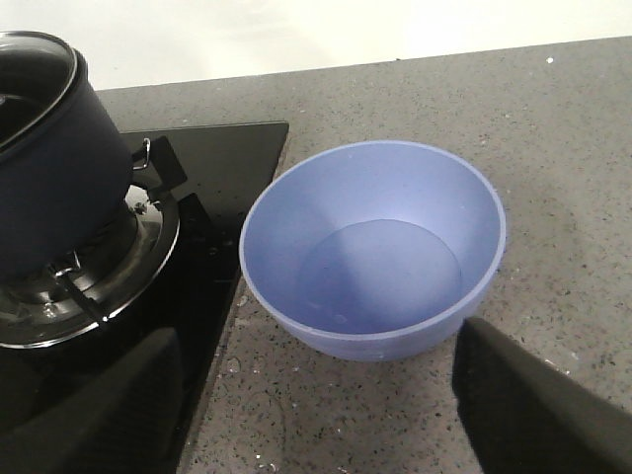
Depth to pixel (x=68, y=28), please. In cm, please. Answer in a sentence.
In this image, the depth of pixel (x=68, y=28) is roughly 56.5 cm.
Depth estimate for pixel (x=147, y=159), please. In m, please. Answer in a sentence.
In this image, the depth of pixel (x=147, y=159) is roughly 0.386 m.
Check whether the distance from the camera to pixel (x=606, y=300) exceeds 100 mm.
Yes.
